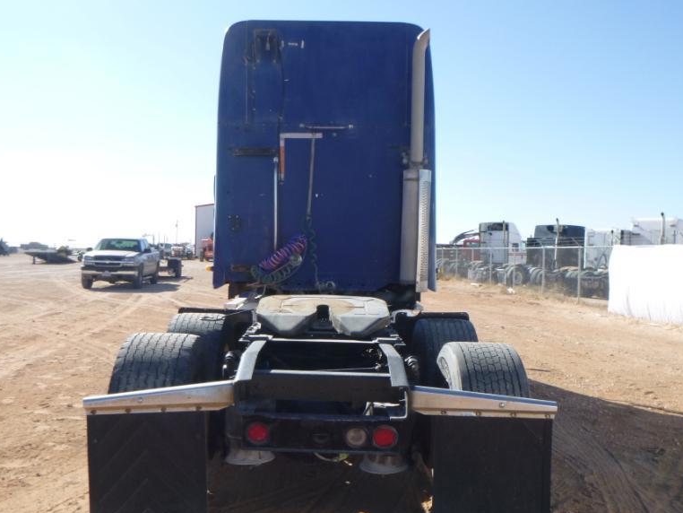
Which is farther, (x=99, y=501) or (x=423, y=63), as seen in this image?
(x=423, y=63)

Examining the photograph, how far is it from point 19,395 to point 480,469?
18.6 ft

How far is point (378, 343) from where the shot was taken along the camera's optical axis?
3916 millimetres

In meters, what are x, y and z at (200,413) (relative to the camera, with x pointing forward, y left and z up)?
(3.45, 0.79, -0.87)

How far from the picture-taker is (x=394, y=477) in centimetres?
477

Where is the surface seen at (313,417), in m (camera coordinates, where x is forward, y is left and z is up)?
(3.38, 0.15, -0.87)

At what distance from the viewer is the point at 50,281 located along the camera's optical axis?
2596 cm

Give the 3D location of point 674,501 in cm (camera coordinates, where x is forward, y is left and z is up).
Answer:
(448, -239, -176)

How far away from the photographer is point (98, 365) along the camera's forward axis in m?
8.87

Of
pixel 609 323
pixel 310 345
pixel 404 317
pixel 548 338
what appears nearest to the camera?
pixel 310 345

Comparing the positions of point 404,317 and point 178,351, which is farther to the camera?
point 404,317

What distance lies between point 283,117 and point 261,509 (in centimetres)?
345

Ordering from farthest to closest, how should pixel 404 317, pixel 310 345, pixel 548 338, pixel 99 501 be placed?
1. pixel 548 338
2. pixel 404 317
3. pixel 310 345
4. pixel 99 501

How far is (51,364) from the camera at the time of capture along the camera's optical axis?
883cm

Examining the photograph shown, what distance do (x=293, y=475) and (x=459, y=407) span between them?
6.33 feet

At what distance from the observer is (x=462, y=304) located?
21.1 meters

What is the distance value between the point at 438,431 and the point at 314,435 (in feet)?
2.25

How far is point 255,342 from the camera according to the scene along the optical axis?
3927 mm

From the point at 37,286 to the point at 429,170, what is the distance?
2117cm

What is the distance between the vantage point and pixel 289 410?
3.64 m

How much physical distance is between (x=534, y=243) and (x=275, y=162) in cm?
3120

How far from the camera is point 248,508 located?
4115 mm

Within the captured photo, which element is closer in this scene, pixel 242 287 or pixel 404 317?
pixel 404 317
